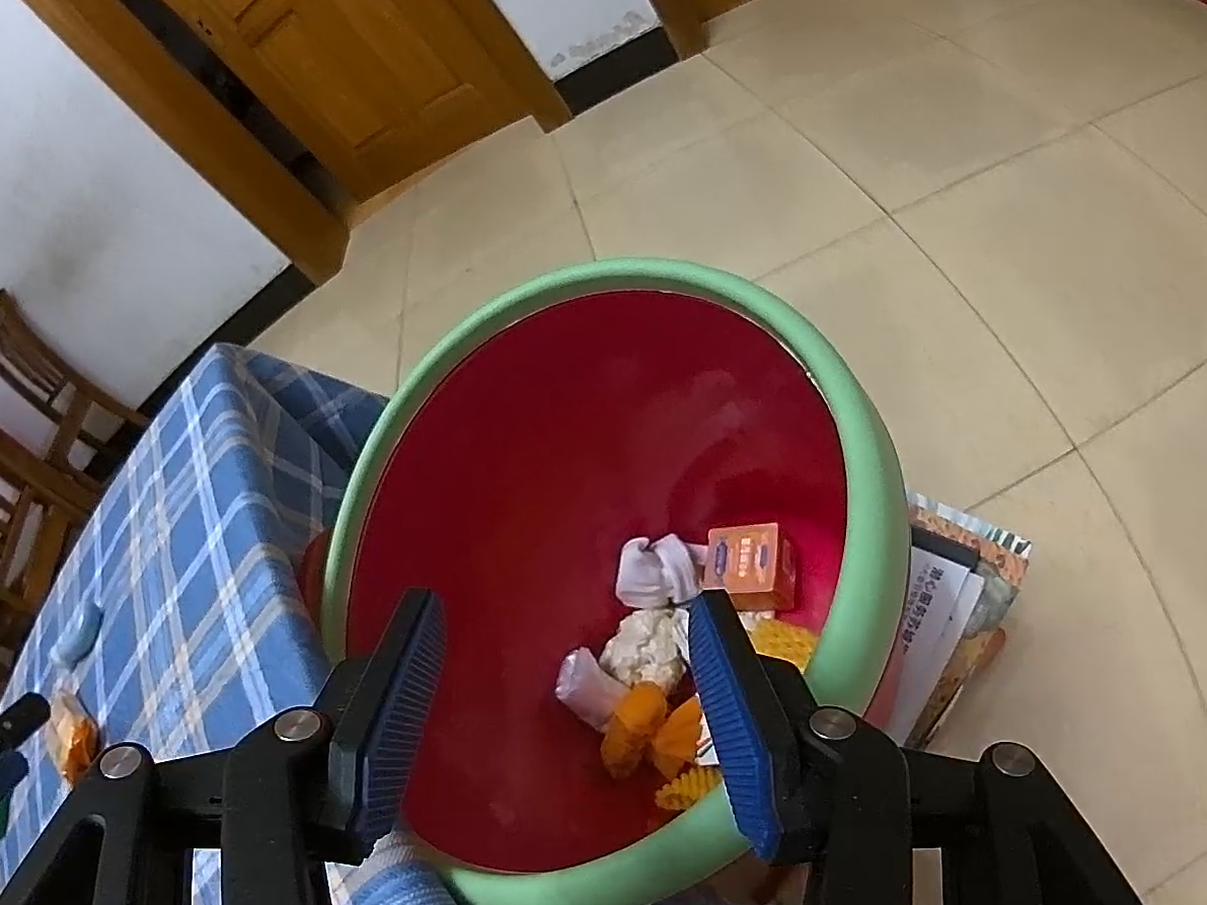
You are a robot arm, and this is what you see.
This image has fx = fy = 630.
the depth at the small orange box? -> 36.8 cm
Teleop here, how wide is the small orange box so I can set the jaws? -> 5.6 cm
